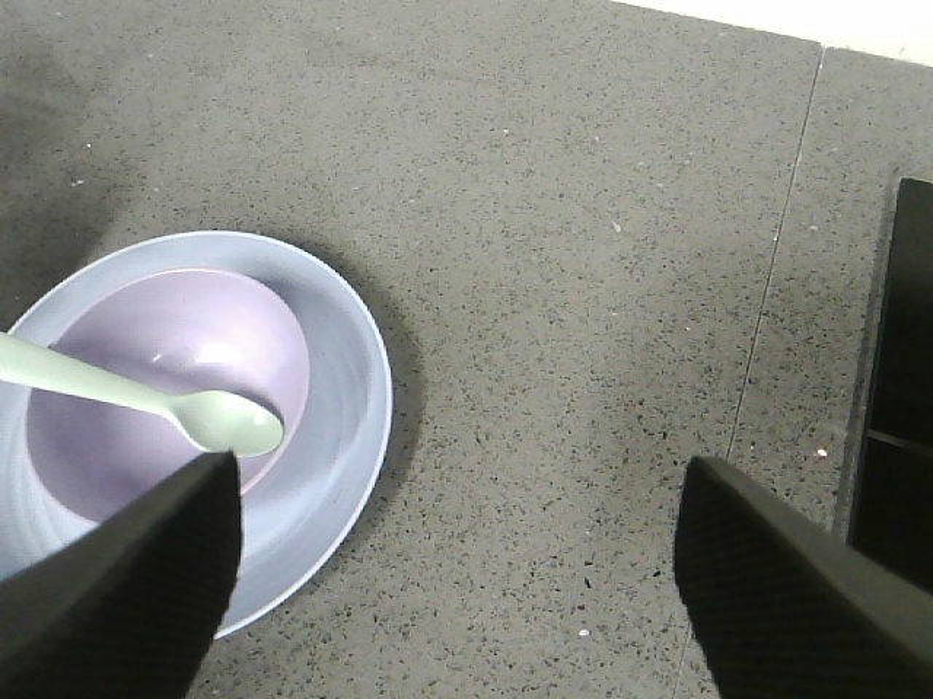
What distance along the pointing axis separates the jaws from the plate? Write numbers in words.
Twenty-three centimetres.
Which way, and how far, should the hand shift sideways to be centered on the plate? Write numbers in words.
Left: seven centimetres.
Which way is the lavender bowl at <182, 331>, left or right of the gripper jaws?
Left.
Is the mint-green spoon beyond where the jaws end up after a 10 centimetres advance along their pointing direction? Return a boolean.
True
Advance the TCP 20 centimetres along its approach direction: would it remain short of the lavender bowl at <182, 331>? Return a boolean.
True
Does the mint-green spoon appear on the left or right relative to the tool tip?
Left.
